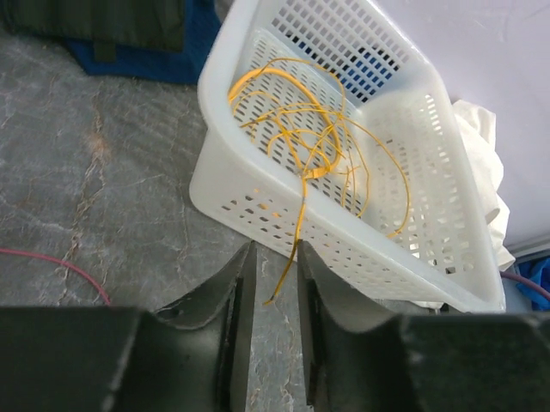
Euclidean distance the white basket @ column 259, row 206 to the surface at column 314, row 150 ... 175 mm
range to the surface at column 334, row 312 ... 73 mm
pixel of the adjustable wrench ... adjustable wrench not visible
